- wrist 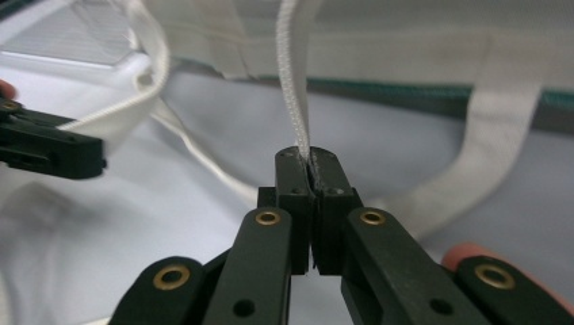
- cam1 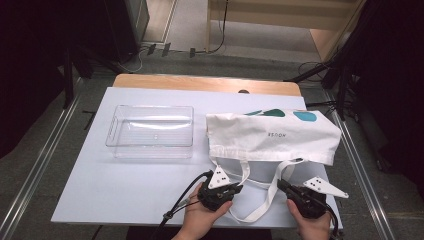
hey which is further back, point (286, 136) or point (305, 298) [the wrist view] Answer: Point (286, 136) sits farther back.
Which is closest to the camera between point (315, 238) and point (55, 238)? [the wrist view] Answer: That would be point (315, 238).
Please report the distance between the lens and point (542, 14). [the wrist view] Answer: Maybe 11.7 cm.
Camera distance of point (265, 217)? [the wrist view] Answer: 7.4 cm or so.
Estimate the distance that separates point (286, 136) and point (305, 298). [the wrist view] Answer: Best guess: 10.0 cm.
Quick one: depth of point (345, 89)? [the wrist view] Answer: Maybe 20.5 cm.
